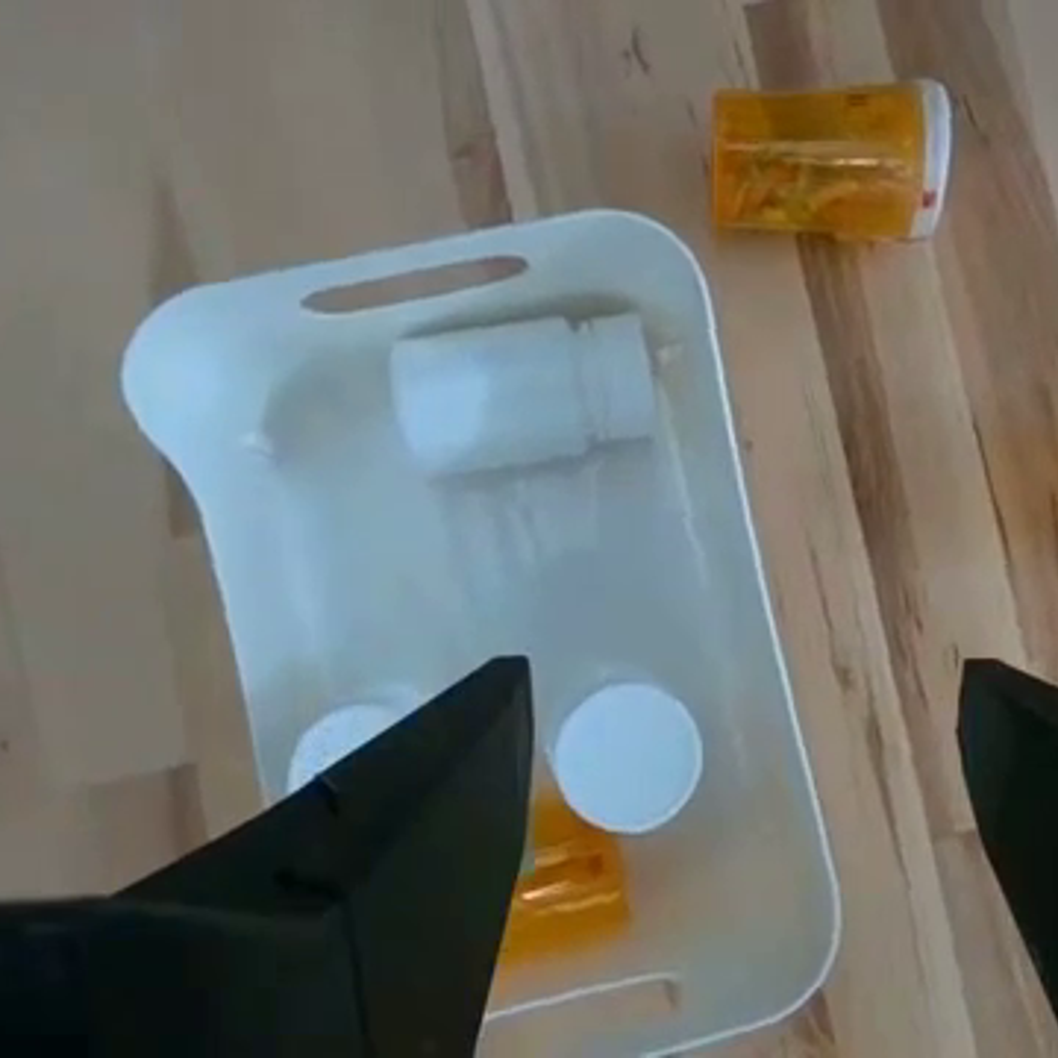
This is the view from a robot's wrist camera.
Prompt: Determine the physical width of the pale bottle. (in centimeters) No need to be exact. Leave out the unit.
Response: 4

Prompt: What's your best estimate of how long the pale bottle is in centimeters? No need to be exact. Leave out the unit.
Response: 7

